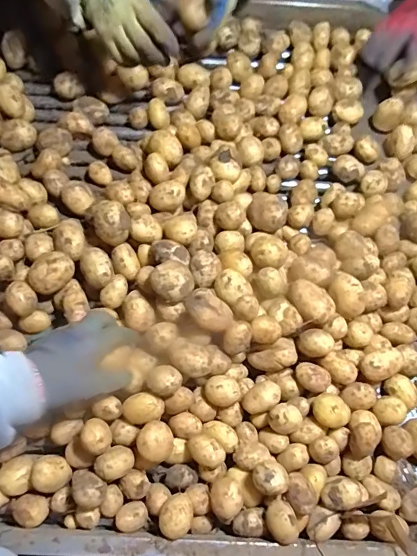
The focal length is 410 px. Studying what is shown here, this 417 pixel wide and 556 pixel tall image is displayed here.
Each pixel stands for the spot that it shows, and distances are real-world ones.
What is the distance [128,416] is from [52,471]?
0.385ft

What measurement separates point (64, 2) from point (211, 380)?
22.81 inches

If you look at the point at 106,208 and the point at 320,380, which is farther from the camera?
the point at 106,208

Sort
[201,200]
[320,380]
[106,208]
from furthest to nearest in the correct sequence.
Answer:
[201,200]
[106,208]
[320,380]

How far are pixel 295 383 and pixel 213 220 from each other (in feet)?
0.95

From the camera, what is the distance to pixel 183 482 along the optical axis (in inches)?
19.65

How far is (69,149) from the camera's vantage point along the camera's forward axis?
0.77 meters

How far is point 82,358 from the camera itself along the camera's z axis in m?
0.48

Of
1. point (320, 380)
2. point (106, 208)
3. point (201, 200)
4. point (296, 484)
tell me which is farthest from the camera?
point (201, 200)

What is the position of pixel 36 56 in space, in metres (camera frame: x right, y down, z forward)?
(-0.317, -0.388, 0.840)

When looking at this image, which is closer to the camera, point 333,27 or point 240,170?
point 240,170

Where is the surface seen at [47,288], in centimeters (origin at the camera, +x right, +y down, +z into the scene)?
(-23.0, 2.2, 59.1)

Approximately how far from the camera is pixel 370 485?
0.53 meters

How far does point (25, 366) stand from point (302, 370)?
0.35 meters

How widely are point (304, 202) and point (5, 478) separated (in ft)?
1.99

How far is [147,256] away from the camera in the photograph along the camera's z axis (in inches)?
25.73

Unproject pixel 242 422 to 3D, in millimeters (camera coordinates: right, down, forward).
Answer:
(48, 207, 555)

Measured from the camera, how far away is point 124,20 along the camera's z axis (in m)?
0.67

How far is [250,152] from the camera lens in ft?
2.50

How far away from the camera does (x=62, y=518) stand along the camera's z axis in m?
0.49

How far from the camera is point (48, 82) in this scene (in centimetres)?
87.0

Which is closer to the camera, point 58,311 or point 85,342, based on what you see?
point 85,342

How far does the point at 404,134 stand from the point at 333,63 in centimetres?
20.8
